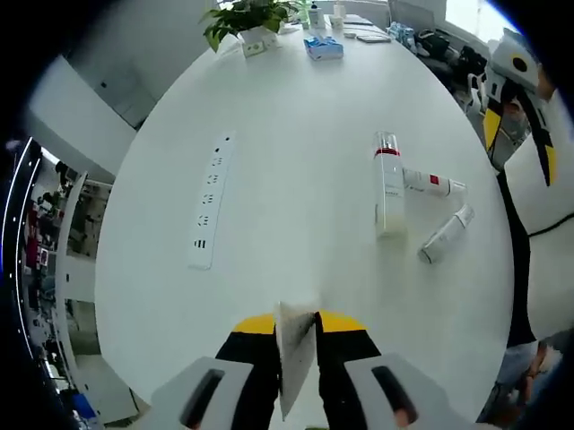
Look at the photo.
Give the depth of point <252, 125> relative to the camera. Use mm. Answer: Roughly 352 mm
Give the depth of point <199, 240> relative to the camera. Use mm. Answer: Roughly 297 mm
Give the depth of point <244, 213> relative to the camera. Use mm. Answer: Roughly 292 mm
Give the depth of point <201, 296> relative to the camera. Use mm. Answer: Roughly 268 mm
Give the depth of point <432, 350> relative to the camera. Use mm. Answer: Roughly 174 mm
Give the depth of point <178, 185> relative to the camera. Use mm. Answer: Roughly 349 mm
